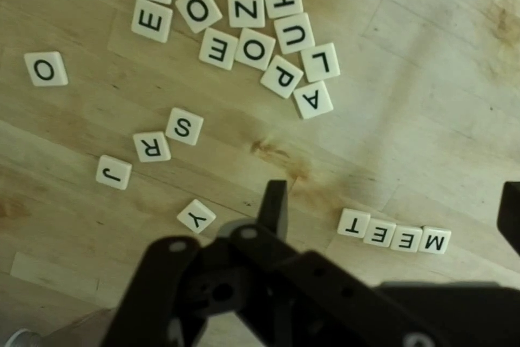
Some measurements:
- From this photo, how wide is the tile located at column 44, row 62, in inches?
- about 0.8 in
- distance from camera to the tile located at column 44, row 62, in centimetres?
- about 21.9 cm
